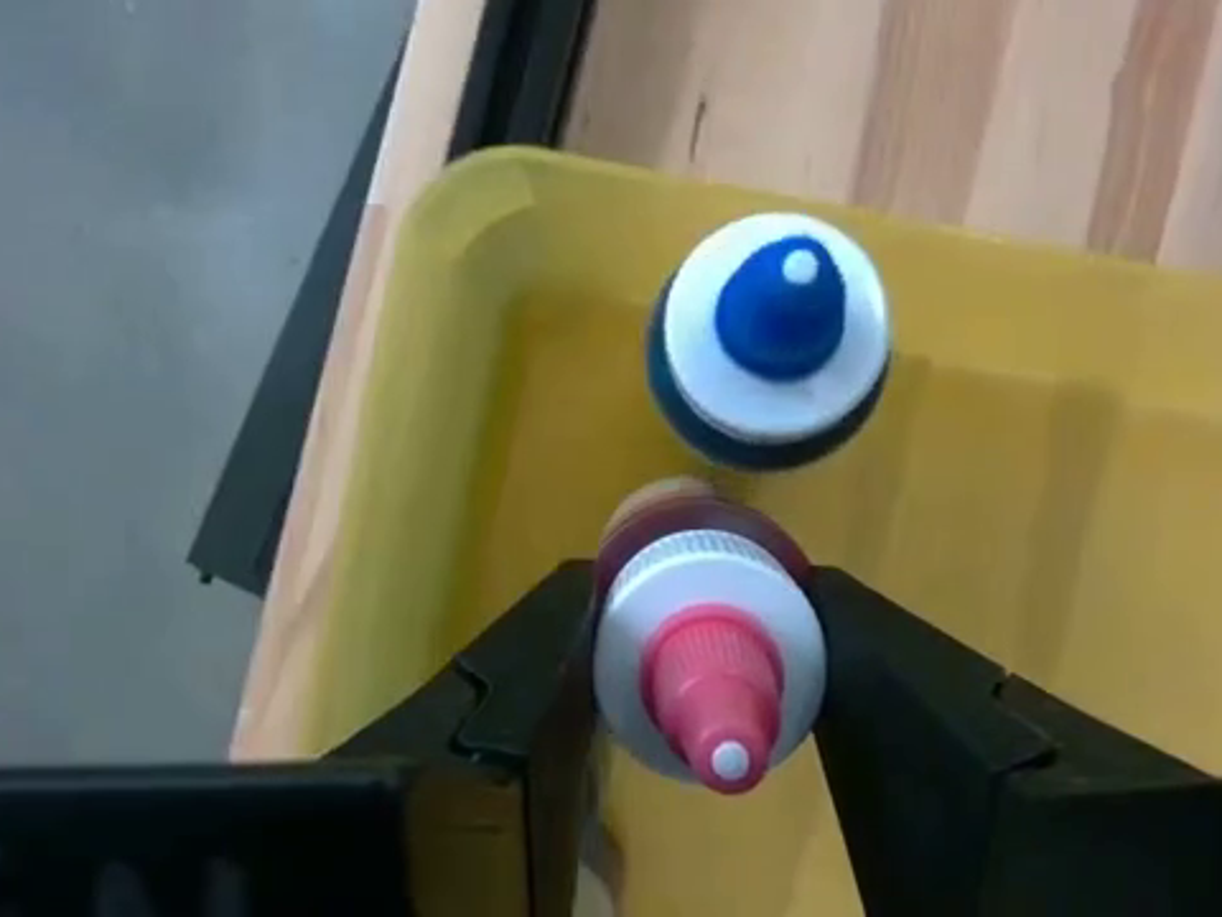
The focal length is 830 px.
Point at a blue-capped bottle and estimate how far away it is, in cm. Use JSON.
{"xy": [775, 342], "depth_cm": 9.1}
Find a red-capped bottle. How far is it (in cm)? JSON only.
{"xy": [711, 668], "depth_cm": 8.1}
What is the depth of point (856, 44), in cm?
19.4
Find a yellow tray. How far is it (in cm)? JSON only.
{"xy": [1149, 510], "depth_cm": 18.6}
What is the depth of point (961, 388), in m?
0.19
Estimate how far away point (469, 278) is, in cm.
16.2
